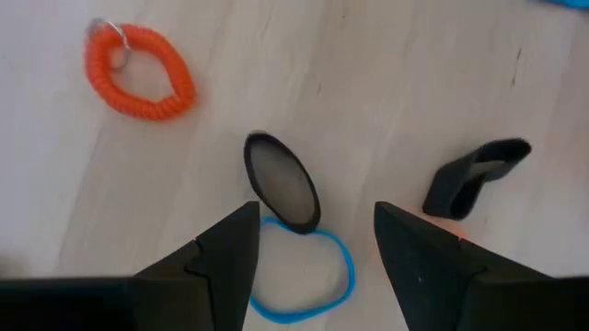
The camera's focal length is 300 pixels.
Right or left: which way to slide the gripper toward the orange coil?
Left.
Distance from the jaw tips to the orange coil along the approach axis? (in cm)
5.2 centimeters.
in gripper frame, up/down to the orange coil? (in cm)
Up 2.9 centimeters.
